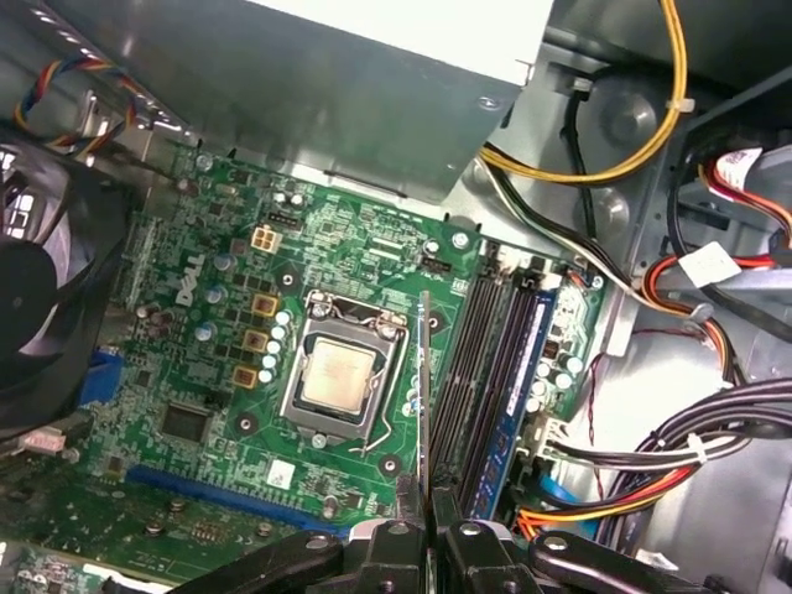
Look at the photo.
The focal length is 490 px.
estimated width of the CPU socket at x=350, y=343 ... 0.049 m
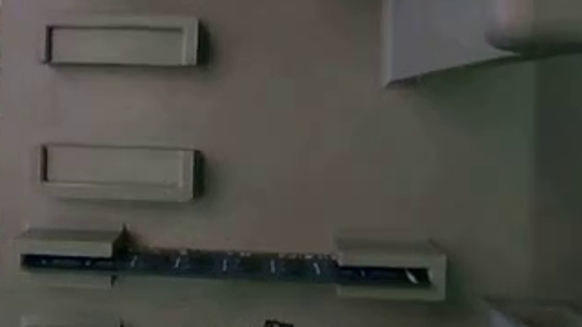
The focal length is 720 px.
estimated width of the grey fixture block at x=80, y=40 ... 0.017 m
